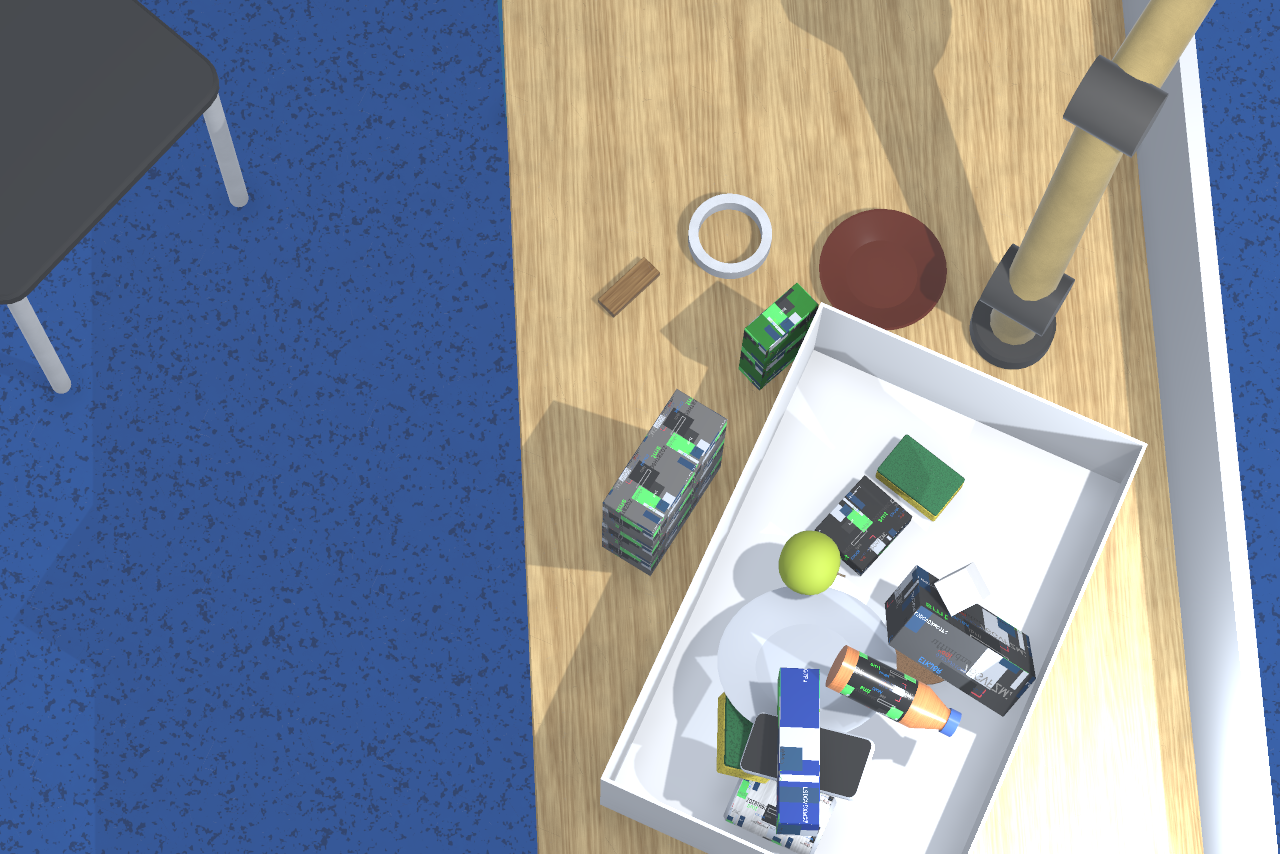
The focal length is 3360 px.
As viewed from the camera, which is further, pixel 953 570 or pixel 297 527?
pixel 297 527

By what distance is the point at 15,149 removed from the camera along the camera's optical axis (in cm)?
448.8

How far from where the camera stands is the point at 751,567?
389.0 cm

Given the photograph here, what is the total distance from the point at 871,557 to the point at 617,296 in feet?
1.425

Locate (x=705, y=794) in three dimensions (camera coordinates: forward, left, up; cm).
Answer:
(381.8, -7.5, -41.8)

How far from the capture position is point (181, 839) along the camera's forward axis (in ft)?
15.424

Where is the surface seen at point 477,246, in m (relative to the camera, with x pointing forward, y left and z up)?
(4.945, 0.239, 0.266)

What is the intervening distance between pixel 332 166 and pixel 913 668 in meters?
1.512

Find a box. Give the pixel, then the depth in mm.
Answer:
(960, 643), 3734 mm

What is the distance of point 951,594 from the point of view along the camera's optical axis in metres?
3.733

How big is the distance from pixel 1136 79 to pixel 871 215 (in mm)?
601

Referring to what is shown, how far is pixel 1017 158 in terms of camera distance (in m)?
4.035

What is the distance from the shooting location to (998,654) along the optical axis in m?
3.739

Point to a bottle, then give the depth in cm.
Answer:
[890, 692], 369.6 cm

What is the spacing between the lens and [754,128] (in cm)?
404.1

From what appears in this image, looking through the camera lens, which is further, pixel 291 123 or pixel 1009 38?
pixel 291 123

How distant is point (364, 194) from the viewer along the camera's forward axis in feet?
16.287

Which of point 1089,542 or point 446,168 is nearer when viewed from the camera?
point 1089,542

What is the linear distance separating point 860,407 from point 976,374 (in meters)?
0.202
